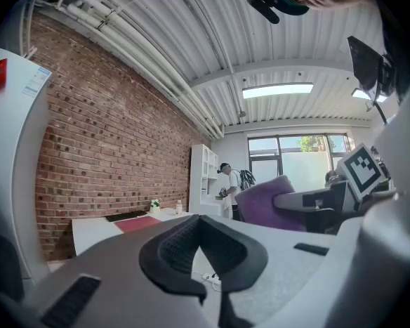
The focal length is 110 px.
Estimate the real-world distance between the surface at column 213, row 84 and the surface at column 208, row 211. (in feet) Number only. 7.2
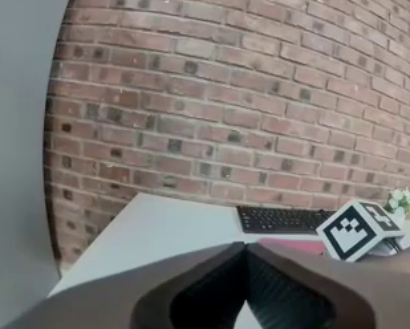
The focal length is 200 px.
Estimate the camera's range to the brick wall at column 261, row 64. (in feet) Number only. 1.8
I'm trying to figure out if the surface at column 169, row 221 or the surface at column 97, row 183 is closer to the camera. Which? surface at column 169, row 221
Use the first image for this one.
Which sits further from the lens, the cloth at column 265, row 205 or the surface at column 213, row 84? surface at column 213, row 84
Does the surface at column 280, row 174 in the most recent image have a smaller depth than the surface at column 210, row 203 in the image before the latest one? yes
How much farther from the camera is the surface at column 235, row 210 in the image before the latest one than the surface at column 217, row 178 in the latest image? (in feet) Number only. 3.5
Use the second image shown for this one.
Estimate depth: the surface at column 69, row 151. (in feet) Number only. 2.0
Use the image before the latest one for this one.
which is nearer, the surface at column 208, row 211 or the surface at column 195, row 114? surface at column 208, row 211
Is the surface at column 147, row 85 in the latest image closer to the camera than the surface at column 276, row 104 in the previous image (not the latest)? yes
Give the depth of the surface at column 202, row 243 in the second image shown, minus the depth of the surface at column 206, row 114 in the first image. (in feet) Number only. -5.4
